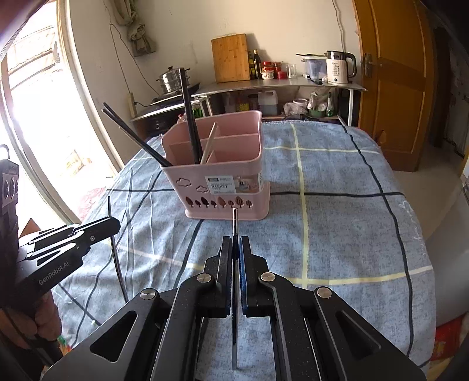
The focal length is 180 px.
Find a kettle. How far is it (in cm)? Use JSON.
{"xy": [337, 69], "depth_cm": 76.1}
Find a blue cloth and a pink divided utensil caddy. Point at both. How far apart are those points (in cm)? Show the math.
Blue cloth: pixel (359, 240), depth ≈ 20.8 cm
Pink divided utensil caddy: pixel (230, 181), depth ≈ 24.1 cm
Difference across the image ≈ 20.2 cm
Depth difference = 24.1 − 20.8 = 3.3 cm
Total distance = √(difference across the image² + depth difference²) = √(20.2² + 3.3²) = 20.5 cm
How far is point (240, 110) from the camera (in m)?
1.447
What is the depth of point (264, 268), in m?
0.089
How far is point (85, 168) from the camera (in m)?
2.825
